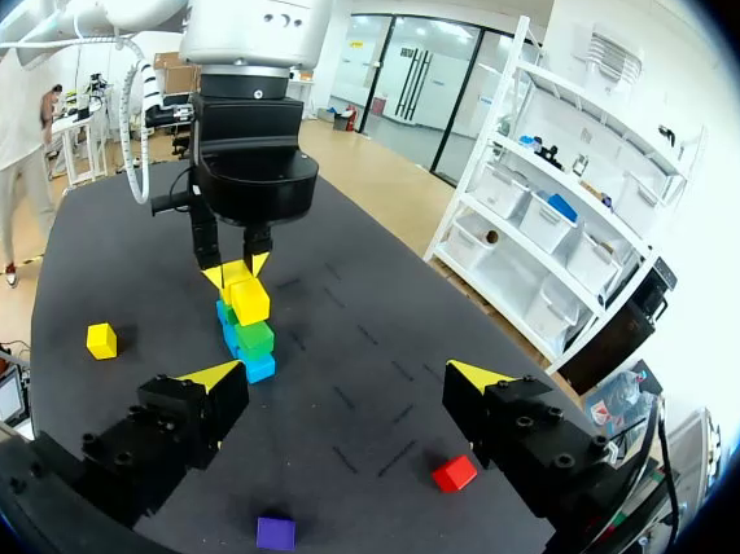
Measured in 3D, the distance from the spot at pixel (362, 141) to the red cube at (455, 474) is 399.9 cm.
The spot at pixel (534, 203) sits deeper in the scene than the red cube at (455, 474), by 97.7 cm.
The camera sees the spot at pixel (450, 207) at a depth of 157.8 cm.
